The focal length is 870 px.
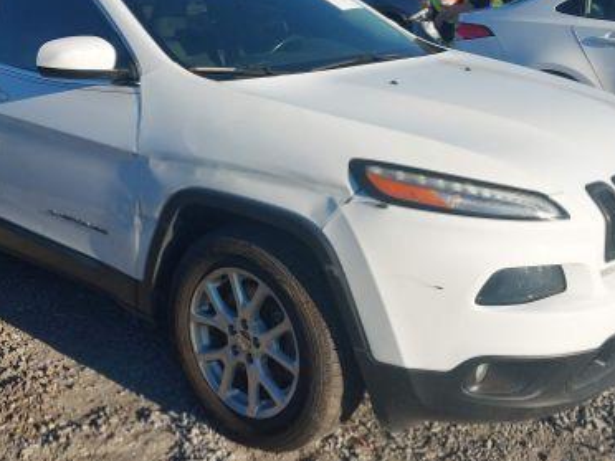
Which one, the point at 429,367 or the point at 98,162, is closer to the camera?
the point at 429,367

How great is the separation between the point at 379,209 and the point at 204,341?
0.93 meters

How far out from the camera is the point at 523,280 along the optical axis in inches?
99.0

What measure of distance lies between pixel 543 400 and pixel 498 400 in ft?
0.45

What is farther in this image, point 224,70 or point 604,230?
point 224,70

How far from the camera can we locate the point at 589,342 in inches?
102

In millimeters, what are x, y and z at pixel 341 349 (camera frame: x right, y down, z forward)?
(103, 367, 2731)

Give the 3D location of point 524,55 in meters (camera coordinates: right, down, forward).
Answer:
(1.56, -1.26, 6.24)

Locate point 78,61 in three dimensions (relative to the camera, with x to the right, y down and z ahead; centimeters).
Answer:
(-83, -61, 307)

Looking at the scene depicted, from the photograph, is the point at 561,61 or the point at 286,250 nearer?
the point at 286,250

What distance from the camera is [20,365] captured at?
3688 mm

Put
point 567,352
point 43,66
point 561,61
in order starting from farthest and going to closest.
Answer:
point 561,61 → point 43,66 → point 567,352

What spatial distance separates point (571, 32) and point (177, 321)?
13.5ft

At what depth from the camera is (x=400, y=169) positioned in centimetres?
258

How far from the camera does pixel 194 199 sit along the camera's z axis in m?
2.91

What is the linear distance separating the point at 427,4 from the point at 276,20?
320 inches

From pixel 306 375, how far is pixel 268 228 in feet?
1.58

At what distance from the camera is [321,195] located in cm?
263

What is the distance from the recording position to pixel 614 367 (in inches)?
111

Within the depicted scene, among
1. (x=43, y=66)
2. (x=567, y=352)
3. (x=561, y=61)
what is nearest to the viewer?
(x=567, y=352)

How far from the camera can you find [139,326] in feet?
13.2

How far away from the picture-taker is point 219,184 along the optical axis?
284 cm

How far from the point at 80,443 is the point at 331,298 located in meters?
1.14
